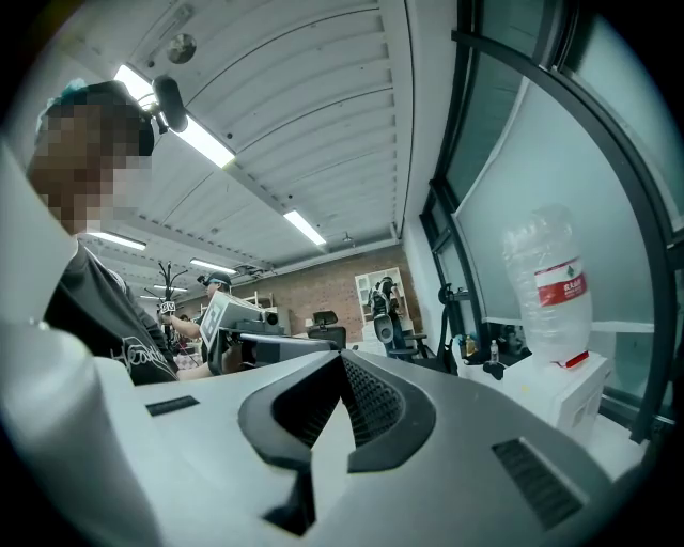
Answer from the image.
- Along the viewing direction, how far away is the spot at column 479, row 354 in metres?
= 1.25
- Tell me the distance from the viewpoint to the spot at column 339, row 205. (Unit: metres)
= 2.63
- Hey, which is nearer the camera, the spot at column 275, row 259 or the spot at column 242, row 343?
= spot at column 242, row 343
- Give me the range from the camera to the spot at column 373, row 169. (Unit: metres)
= 1.98
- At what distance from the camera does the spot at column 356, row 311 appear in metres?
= 3.73
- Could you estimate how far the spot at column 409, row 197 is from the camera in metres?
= 2.28
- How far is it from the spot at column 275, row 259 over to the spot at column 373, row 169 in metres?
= 3.20
